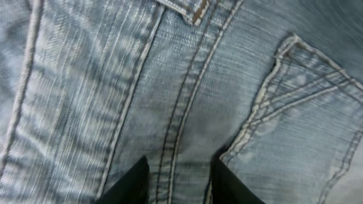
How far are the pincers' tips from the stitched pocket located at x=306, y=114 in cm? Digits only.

9.4

